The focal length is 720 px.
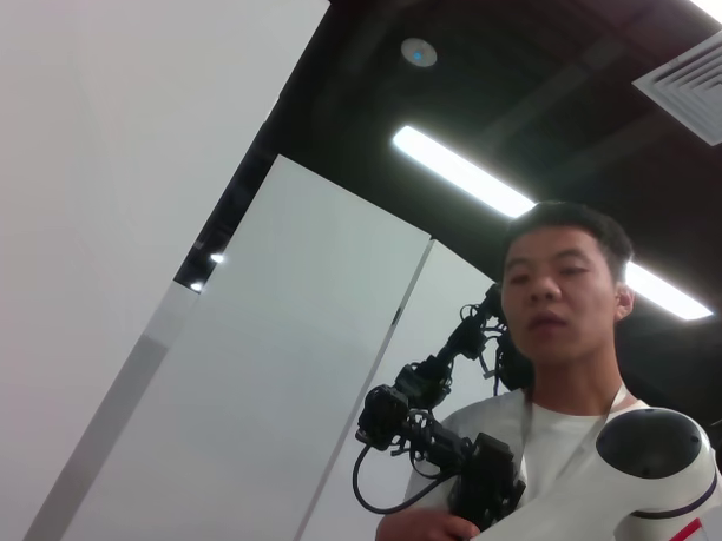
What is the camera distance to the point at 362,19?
3764 millimetres

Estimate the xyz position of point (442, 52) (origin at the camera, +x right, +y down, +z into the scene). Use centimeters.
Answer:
(43.0, -114.7, 379.9)

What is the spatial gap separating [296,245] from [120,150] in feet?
2.216

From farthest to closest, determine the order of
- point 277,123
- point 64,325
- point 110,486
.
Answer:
1. point 277,123
2. point 110,486
3. point 64,325

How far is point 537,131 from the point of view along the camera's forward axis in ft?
13.018

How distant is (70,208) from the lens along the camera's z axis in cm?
75.5

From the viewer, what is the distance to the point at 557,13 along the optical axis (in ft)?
10.509

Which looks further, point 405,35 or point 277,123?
point 277,123

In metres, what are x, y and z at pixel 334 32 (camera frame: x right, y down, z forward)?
(-0.144, -1.296, 3.933)

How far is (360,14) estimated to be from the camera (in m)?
3.744

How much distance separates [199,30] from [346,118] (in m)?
3.829

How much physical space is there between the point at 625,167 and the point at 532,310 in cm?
322.8

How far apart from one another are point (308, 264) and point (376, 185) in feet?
12.412

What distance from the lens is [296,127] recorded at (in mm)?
5034

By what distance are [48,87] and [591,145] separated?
11.342ft

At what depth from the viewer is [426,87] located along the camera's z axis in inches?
161.44

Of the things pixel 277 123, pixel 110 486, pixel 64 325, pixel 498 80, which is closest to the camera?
pixel 64 325

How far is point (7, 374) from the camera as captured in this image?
2.321 ft

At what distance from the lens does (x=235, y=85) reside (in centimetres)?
85.5

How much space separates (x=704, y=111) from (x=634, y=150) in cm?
63.3

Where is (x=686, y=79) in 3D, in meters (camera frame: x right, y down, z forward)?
(1.316, -0.775, 2.949)

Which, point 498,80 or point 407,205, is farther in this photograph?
point 407,205

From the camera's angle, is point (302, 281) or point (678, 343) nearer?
point (302, 281)
